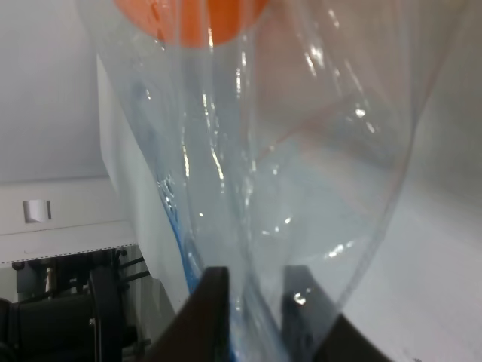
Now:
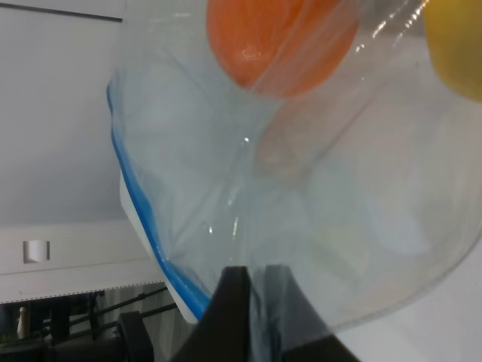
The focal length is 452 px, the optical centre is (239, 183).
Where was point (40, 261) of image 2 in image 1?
[41, 220]
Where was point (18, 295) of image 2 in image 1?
[23, 254]
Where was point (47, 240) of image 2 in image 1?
[47, 200]
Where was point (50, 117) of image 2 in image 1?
[20, 68]
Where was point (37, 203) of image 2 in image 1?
[18, 160]
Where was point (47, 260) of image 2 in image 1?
[49, 220]
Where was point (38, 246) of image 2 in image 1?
[39, 206]
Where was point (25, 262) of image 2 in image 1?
[26, 221]
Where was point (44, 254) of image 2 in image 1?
[45, 214]
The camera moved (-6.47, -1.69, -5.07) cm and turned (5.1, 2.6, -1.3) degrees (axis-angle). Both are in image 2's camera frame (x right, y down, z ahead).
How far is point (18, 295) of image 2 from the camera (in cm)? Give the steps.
Match in image 1: (23, 254)
Lens distortion: small
Corrected for the turn = (23, 254) rotated by (-5.1, -2.6, 1.3) degrees = (-9, 293)
Disparity in x = -9 − 18 = -27 px
Pixels from centre = -9 − 239 = -248 px
Depth = (focal length × move right − pixels from centre × move ahead) / disparity = (452 × (-6.47) − (-248) × (-5.07)) / (-27) = (-2924.44 − 1257.36) / (-27) = -4181.8 / (-27) = 154.9 cm
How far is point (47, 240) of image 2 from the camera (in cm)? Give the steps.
Match in image 1: (47, 200)
Lens distortion: small
Corrected for the turn = (47, 200) rotated by (-5.1, -2.6, 1.3) degrees = (20, 237)
Disparity in x = 20 − 47 = -27 px
Pixels from centre = 20 − 239 = -219 px
Depth = (focal length × move right − pixels from centre × move ahead) / disparity = (452 × (-6.47) − (-219) × (-5.07)) / (-27) = (-2924.44 − 1110.33) / (-27) = -4034.77 / (-27) = 149.4 cm
